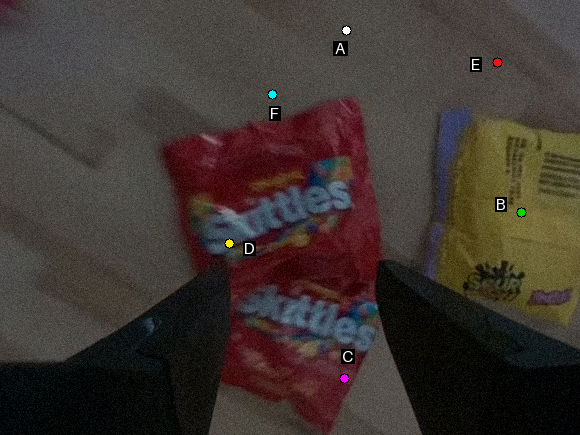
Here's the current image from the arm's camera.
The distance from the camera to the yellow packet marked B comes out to fifteen centimetres.
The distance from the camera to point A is fifteen centimetres.
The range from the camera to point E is fifteen centimetres.
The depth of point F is fifteen centimetres.
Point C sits sixteen centimetres from the camera.
